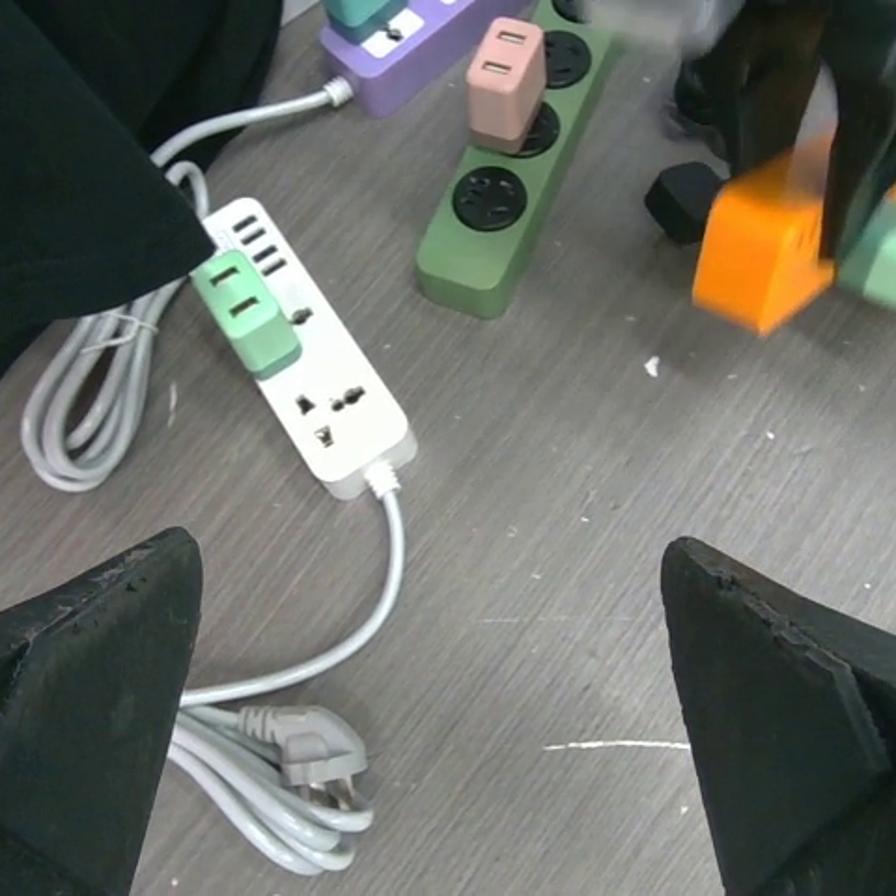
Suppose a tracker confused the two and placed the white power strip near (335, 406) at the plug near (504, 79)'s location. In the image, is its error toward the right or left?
Right
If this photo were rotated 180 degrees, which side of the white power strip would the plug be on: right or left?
Left
